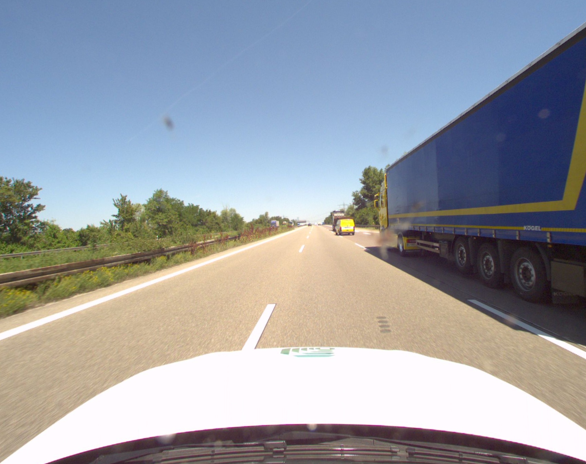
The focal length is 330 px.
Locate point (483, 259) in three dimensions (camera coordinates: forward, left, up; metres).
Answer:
(7.36, -4.28, -0.61)

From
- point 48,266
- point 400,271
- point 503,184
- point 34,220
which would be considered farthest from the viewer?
point 34,220

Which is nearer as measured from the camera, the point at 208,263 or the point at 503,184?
the point at 503,184

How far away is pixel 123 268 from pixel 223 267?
325 cm

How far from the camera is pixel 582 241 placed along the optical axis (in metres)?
4.44

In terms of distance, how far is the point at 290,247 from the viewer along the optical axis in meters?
21.7

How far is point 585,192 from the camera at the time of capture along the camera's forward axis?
438cm

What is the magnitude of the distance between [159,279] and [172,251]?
4.44 meters

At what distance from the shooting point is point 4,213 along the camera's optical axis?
3343 centimetres

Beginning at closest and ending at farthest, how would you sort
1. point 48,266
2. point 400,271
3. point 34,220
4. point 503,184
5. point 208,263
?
point 503,184 < point 48,266 < point 400,271 < point 208,263 < point 34,220

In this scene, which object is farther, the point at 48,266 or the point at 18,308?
the point at 48,266

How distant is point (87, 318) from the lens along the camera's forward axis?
5906 millimetres

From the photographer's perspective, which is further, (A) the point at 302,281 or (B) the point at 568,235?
(A) the point at 302,281

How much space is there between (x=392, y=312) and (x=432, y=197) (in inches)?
236

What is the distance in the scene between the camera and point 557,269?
5.11 metres

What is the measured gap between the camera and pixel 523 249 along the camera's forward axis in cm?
591

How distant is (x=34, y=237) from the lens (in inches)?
1440

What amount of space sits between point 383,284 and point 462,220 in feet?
8.46

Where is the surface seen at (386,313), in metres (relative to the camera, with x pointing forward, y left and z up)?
(5.43, -1.53, -1.31)

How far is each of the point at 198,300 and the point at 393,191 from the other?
35.1 ft

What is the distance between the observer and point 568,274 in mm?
4905

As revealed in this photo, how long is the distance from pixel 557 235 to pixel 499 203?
1.73 meters

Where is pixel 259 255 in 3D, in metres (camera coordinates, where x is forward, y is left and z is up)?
(17.01, 1.67, -1.15)
